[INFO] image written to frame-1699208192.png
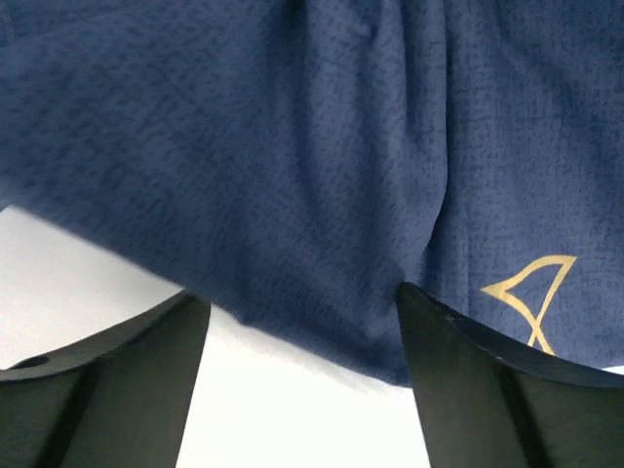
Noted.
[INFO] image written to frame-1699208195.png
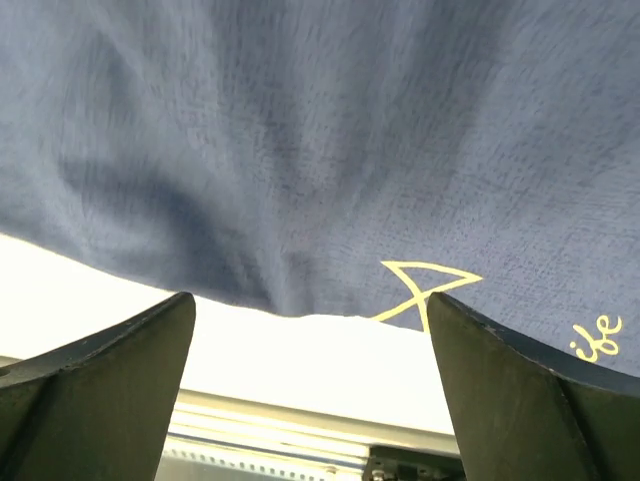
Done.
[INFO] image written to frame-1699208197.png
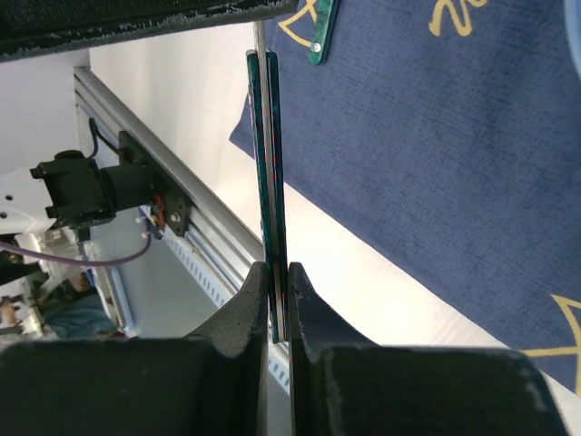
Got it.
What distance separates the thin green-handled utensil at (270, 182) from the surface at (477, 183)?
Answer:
14.2 centimeters
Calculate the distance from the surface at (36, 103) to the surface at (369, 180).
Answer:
67.6 centimeters
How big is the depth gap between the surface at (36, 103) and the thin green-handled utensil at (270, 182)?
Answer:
52.5 centimeters
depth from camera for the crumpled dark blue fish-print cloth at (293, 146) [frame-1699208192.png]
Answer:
13.2 centimeters
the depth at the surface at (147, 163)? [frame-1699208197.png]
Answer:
49.9 centimeters
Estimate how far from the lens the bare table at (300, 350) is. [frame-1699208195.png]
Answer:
27.4 centimeters
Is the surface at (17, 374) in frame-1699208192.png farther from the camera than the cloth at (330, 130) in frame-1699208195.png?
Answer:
No
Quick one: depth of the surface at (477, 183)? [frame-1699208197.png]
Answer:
20.3 centimeters
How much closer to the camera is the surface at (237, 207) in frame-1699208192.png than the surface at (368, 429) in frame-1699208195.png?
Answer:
21.6 centimeters
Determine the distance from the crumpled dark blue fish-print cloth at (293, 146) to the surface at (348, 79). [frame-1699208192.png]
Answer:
2.8 centimeters
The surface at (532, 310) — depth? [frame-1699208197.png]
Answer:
20.1 centimeters
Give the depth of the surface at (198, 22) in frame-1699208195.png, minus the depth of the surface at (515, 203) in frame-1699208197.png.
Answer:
-5.1 centimeters
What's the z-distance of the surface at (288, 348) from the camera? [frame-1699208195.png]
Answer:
27.4 centimeters
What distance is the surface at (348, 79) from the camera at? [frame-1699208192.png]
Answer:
12.3 centimeters
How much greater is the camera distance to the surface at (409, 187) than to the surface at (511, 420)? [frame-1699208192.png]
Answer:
6.5 centimeters
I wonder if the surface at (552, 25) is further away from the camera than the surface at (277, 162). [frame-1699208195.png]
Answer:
No
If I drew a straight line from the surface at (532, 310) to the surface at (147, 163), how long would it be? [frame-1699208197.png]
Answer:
47.1 centimeters
